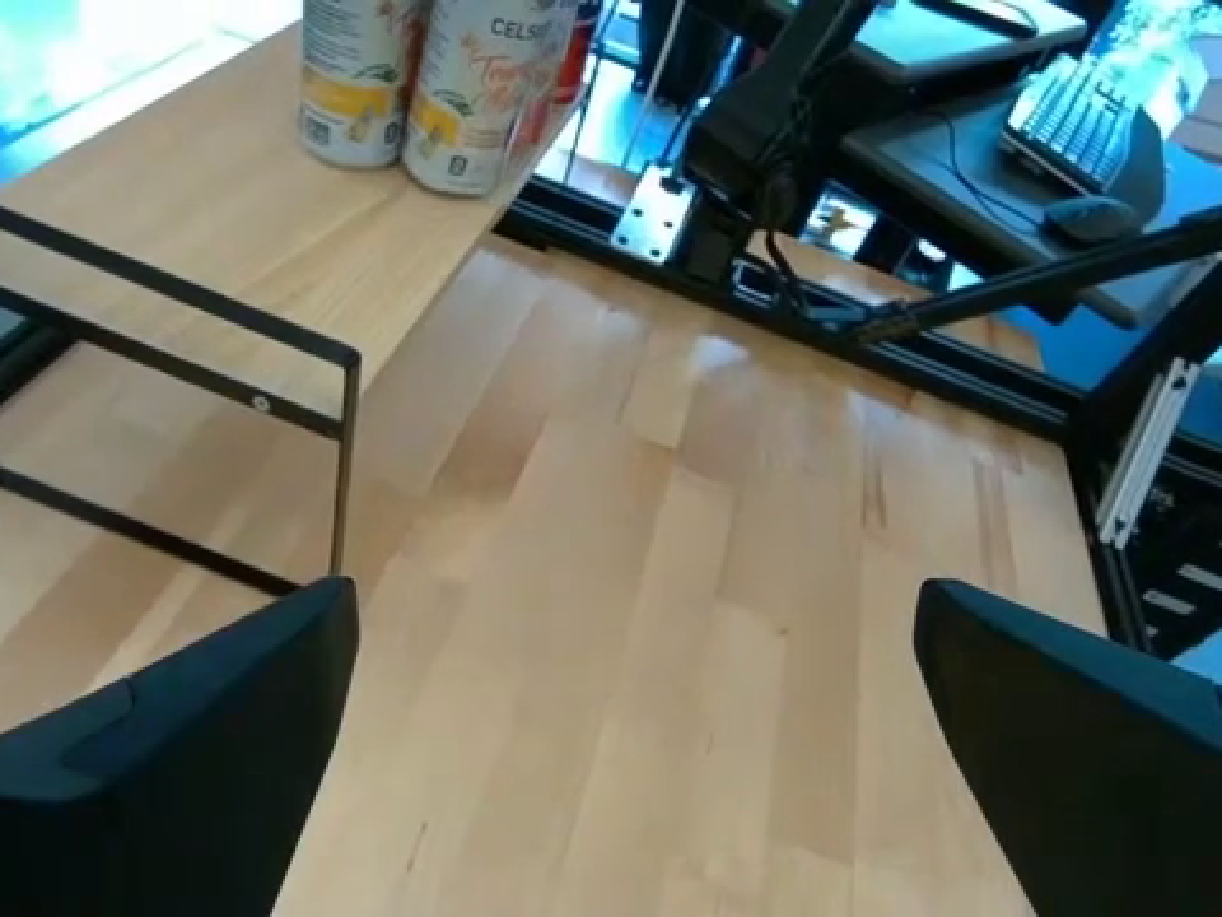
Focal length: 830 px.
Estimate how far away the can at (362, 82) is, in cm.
41.9
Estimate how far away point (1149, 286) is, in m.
0.750
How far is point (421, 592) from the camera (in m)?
0.456
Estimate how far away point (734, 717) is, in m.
0.453
